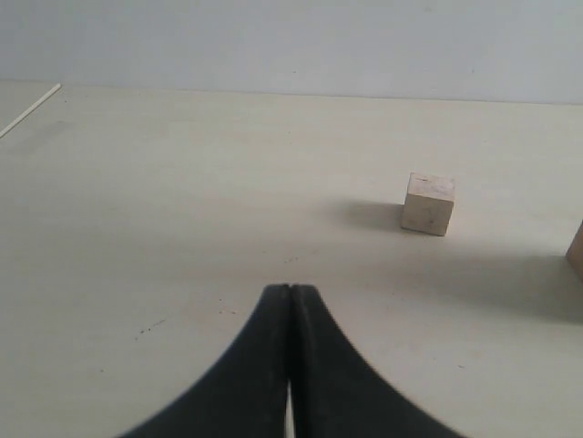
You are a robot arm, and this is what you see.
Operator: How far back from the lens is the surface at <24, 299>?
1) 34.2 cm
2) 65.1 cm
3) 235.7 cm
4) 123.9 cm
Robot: 1
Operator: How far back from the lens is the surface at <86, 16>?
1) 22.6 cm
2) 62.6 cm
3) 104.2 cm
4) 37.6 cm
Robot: 2
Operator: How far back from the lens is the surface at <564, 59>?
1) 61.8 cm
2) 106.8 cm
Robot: 1
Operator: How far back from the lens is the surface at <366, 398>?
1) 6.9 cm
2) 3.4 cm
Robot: 1
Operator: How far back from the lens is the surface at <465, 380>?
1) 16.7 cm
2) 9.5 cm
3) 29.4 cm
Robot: 3
